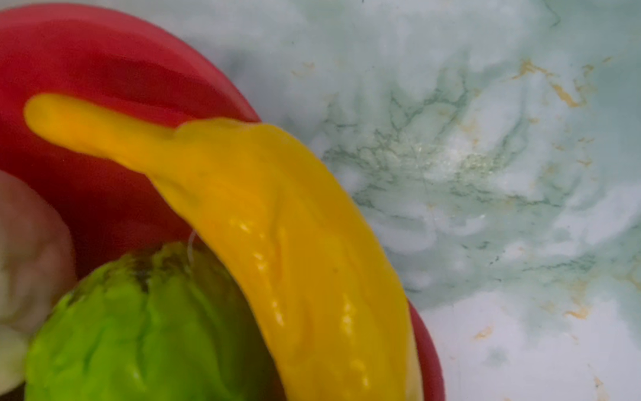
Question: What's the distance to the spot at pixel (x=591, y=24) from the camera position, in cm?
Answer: Close to 13.7 cm.

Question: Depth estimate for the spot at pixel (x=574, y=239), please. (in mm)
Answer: Approximately 149 mm.

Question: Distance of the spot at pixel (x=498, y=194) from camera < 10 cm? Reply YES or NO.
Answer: NO.

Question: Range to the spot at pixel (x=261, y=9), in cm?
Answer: It's 13.6 cm away.

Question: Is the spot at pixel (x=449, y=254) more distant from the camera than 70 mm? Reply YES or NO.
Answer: YES.

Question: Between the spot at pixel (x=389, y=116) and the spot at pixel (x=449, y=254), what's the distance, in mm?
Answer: Around 54 mm.

